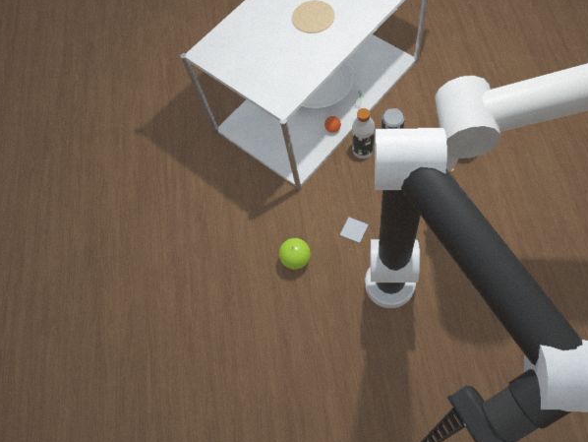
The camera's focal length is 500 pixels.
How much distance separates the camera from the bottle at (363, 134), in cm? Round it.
119cm.

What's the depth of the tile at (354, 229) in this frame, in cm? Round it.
120cm.

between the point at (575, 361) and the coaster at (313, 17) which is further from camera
The coaster at (313, 17).

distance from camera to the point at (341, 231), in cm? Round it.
120cm.

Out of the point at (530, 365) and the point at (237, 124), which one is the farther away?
The point at (237, 124).

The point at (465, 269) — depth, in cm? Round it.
64cm.

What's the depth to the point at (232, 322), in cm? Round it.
114cm.

